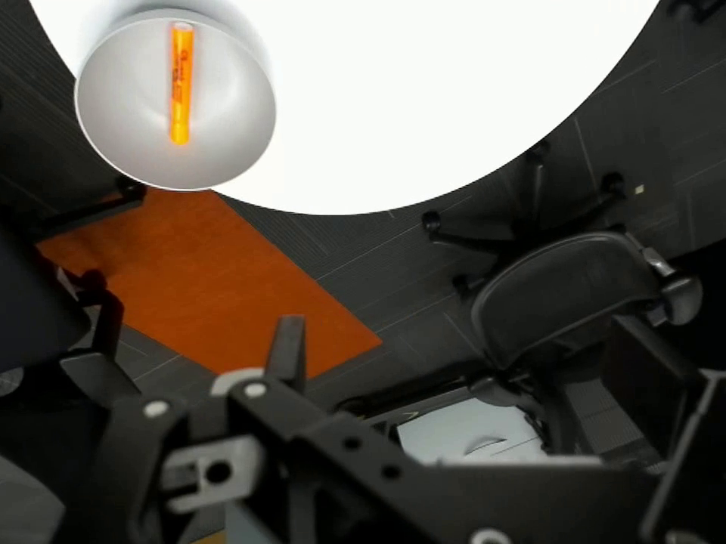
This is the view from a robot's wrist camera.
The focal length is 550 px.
the spot at pixel (234, 223) depth value (centimeters): 168.0
Euclidean the orange marker near (181, 82)–the bench near (405, 99) (centimeters): 23.8
depth of the bench near (405, 99) (centimeters): 61.6
proximity winner the bowl near (119, 105) vs the spot at pixel (377, 332): bowl near (119, 105)
camera depth of the orange marker near (181, 82) (centimeters): 51.9
distance between the spot at pixel (294, 184) and the spot at pixel (473, 257) (centimeters): 146.1
